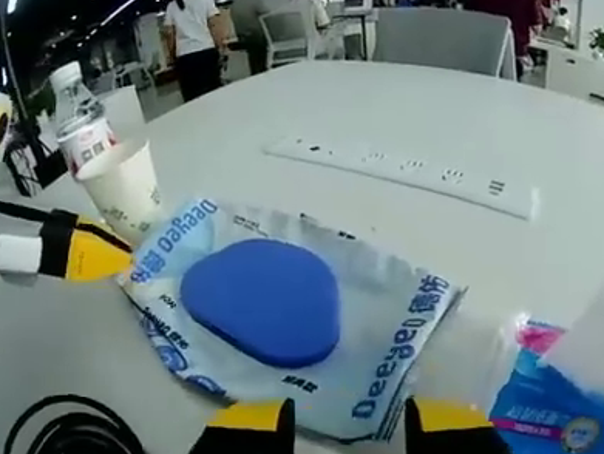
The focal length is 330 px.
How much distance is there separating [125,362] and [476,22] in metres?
1.04

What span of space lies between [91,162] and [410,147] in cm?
33.2

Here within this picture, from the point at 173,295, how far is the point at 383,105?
42.2cm

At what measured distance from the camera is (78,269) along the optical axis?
0.556ft

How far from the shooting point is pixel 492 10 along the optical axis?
5.813 feet

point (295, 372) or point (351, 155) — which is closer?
point (295, 372)

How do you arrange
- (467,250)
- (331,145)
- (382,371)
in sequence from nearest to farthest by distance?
1. (382,371)
2. (467,250)
3. (331,145)

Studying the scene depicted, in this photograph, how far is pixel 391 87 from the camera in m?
0.58

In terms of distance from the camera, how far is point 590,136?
358mm

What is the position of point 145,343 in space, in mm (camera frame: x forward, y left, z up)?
(190, 105, -74)

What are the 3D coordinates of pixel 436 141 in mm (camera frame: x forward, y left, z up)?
(359, -157, 105)

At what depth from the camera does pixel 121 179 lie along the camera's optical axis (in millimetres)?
229

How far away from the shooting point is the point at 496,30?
2.167 feet

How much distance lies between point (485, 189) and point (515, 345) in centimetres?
16.8

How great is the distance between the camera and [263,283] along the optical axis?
195mm

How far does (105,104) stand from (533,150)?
2252mm

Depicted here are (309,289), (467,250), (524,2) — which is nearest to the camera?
(309,289)

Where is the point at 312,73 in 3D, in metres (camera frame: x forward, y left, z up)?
(0.772, -0.018, 0.391)

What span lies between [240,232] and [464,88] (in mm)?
557

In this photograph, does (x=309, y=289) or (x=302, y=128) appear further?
(x=302, y=128)

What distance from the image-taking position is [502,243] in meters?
0.21

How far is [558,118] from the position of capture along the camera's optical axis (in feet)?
1.38

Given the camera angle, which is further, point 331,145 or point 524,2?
point 524,2
